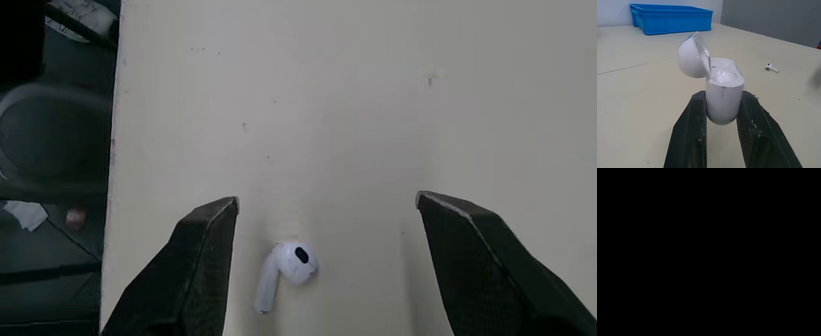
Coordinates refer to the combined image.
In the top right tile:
How far is the small earbud near (771, 67) from where the picture was taken?
(1) 175 mm
(2) 330 mm
(3) 1175 mm
(4) 623 mm
2
Looking at this photo, what's the depth of the point at (715, 77)?
(1) 34 mm
(2) 74 mm
2
Find the distance between the white earbud case near (724, 95) and the camera.
(1) 71 mm
(2) 109 mm
1
From the camera, how far is the point at (725, 108)?
(1) 139 mm
(2) 486 mm
(3) 74 mm
(4) 260 mm
3
Distance from the small earbud near (771, 67) to the white earbud case near (724, 95)?
(1) 297 mm
(2) 173 mm
1
Say the depth of the point at (650, 64).
(1) 692 mm
(2) 310 mm
(3) 463 mm
2
The point at (740, 89) — depth?
(1) 72 mm
(2) 114 mm
1
Tell me how far it is between the point at (725, 108) and the point at (739, 107).
(1) 44 mm
(2) 10 mm
(3) 21 mm
(4) 92 mm
2
